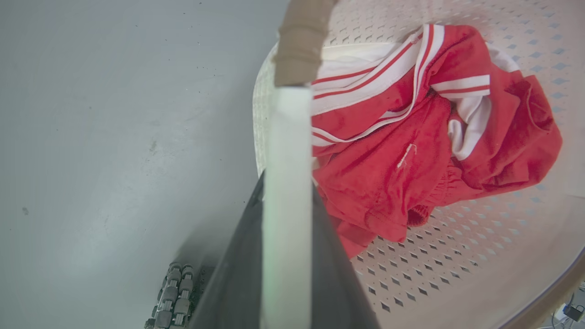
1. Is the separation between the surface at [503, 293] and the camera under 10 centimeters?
no
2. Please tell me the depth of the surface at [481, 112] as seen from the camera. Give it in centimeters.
Roughly 19.9 centimeters from the viewpoint.
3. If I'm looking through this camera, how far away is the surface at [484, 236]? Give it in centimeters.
Depth: 24.6 centimeters.
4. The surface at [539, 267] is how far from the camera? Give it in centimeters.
Its depth is about 20.3 centimeters.
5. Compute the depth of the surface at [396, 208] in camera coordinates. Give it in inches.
About 8.5 inches from the camera.
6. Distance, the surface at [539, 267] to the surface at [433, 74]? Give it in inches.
About 8.4 inches.
